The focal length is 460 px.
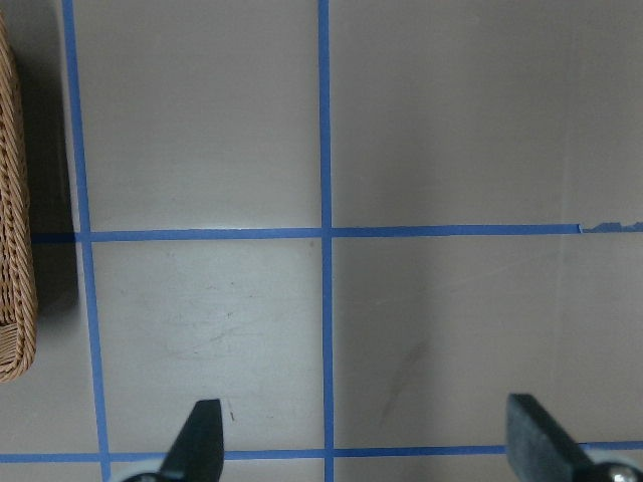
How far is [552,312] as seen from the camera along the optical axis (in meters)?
0.48

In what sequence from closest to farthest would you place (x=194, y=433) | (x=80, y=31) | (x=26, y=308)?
(x=194, y=433) < (x=26, y=308) < (x=80, y=31)

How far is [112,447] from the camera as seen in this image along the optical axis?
0.50m

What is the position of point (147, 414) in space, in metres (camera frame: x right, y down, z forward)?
(-0.189, 0.185, 0.492)

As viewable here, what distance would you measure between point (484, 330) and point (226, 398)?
279 mm

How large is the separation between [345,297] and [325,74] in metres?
0.22

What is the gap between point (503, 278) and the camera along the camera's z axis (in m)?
0.47

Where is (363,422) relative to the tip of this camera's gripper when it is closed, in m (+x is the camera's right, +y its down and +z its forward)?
(0.028, 0.136, 0.335)

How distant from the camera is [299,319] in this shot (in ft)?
1.57

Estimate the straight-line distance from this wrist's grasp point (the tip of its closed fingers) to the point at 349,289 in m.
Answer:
0.32

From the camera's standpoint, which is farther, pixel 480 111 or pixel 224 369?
pixel 224 369

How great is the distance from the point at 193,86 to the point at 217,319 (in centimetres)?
23.2

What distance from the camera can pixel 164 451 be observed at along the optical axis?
49.8cm

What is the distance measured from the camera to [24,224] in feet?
1.33

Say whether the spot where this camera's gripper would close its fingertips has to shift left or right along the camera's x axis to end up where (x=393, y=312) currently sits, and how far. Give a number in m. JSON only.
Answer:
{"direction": "right", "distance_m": 0.058}

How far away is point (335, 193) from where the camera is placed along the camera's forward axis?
1.514 ft

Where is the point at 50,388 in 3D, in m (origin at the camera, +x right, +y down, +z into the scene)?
(-0.289, 0.156, 0.486)

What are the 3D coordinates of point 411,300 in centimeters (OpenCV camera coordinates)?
(8.8, 6.2, 47.8)

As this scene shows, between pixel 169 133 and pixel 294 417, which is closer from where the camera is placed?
pixel 169 133

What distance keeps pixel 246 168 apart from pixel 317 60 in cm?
12.4

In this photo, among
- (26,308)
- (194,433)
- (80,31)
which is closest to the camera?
(194,433)

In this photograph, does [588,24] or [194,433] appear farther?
[588,24]

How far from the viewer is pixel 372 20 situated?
17.29 inches

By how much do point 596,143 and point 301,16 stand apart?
1.024 feet

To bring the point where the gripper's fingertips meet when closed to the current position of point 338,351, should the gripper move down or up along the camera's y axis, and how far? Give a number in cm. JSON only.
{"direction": "down", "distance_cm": 5.8}

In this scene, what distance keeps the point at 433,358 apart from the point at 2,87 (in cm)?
46.7

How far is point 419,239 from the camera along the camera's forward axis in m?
0.47
